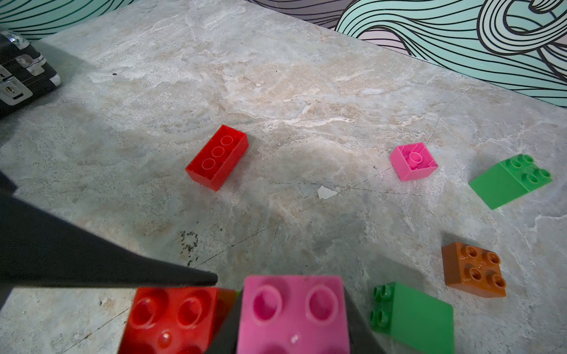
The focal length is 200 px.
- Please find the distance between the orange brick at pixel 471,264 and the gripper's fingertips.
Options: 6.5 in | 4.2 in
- 6.5 in
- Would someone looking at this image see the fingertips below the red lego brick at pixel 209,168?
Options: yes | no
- yes
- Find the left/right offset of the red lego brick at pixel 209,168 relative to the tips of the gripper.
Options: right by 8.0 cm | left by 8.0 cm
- left by 8.0 cm
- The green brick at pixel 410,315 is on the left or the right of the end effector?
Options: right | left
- right
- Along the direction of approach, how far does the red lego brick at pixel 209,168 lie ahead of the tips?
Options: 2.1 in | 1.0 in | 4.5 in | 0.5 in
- 4.5 in
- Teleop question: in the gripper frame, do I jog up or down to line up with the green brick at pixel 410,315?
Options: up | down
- down
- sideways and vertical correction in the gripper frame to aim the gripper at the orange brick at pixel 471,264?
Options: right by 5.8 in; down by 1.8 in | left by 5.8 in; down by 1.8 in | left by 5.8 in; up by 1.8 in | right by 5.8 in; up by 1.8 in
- right by 5.8 in; down by 1.8 in
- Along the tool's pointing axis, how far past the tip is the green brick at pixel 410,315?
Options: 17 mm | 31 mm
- 17 mm
